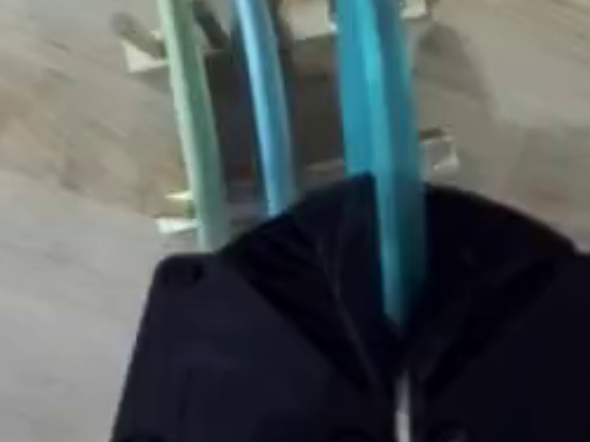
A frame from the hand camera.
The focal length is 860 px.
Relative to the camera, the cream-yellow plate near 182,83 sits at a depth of 252 mm.
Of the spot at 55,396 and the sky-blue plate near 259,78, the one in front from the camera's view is the sky-blue plate near 259,78.
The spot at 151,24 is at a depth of 374 mm.
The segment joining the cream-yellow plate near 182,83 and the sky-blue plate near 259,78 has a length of 22 mm.
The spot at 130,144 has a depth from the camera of 375 mm.
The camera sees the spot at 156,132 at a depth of 374 mm.
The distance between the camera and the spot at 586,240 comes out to 367 mm.
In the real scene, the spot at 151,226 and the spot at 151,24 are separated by 87 mm, point to point.
